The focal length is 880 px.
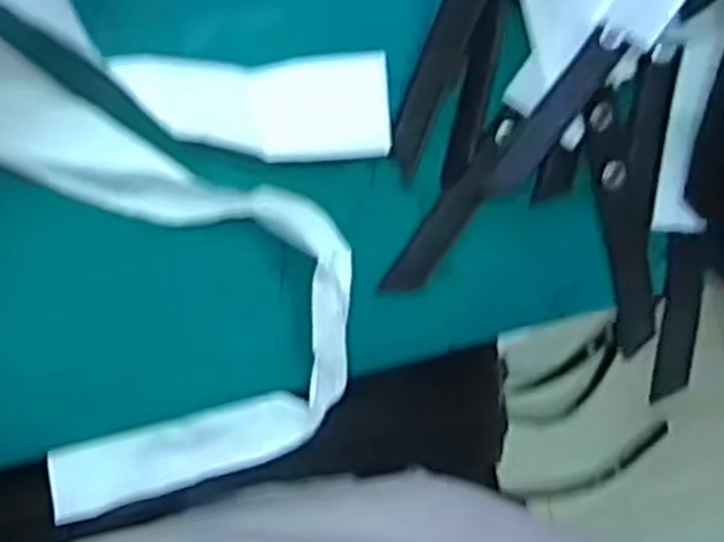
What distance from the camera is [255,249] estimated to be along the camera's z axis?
1.403ft

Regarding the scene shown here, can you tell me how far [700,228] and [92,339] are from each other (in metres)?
0.311

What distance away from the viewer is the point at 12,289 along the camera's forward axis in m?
0.411

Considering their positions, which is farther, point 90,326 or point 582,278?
point 582,278

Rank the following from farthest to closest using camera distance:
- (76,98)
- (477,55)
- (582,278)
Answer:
1. (582,278)
2. (477,55)
3. (76,98)

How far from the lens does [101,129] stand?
386 mm

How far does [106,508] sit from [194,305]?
0.347 feet

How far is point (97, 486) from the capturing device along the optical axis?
0.413 m

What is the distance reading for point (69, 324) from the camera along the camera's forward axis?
1.391 feet

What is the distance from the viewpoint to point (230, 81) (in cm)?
40.2

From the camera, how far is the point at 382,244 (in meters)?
0.437

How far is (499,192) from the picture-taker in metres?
0.451

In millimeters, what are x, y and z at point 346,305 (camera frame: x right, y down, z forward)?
(-8, 16, 414)

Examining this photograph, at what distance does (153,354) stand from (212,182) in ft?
0.328

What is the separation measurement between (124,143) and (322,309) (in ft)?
0.392

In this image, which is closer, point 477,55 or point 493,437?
point 477,55

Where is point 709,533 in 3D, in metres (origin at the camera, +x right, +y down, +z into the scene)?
(0.491, 0.374, 1.347)

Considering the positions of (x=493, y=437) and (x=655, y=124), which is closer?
(x=655, y=124)

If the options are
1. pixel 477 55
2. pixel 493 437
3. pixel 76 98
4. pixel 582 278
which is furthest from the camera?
pixel 493 437

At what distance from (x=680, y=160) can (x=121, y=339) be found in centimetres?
29.5

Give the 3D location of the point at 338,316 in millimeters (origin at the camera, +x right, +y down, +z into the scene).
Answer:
(-11, 21, 413)

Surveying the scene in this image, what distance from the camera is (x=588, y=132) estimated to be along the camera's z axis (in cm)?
45.3

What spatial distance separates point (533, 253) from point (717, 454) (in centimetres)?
100.0
